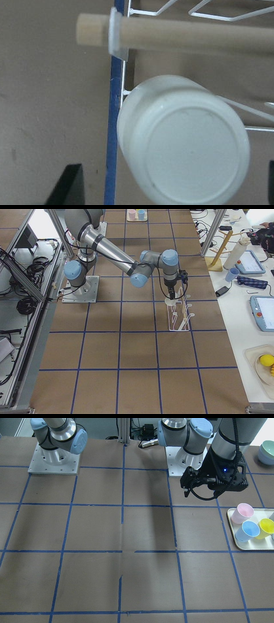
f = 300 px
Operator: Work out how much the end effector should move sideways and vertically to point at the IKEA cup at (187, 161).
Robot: The offset is 0.2 inches right and 0.6 inches up.
